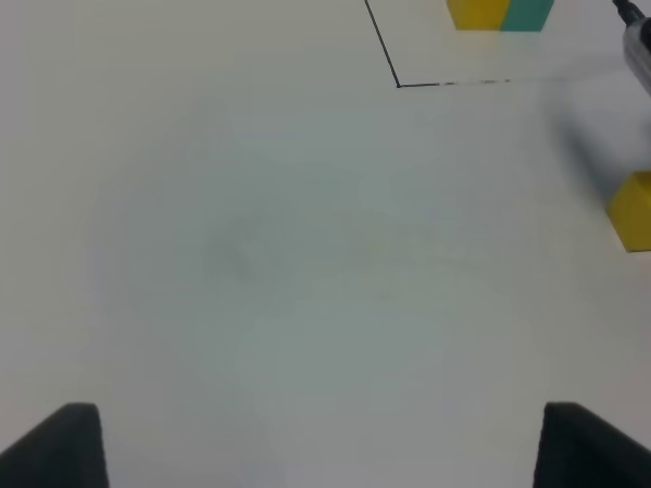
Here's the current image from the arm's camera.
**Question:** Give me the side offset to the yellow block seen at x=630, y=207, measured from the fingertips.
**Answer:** 20.8 centimeters right

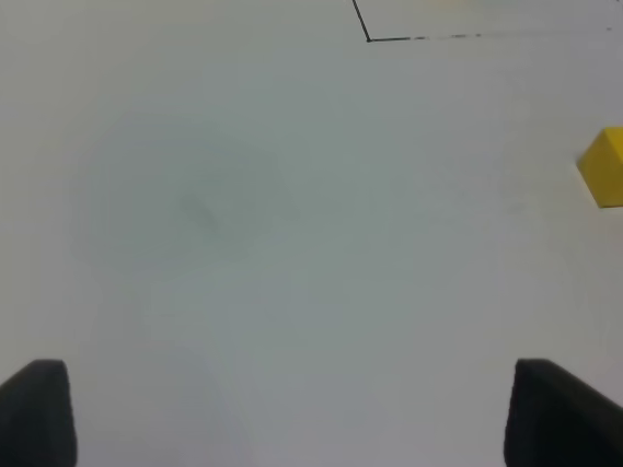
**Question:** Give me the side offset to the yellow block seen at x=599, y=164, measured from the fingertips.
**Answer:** 20.7 centimeters right

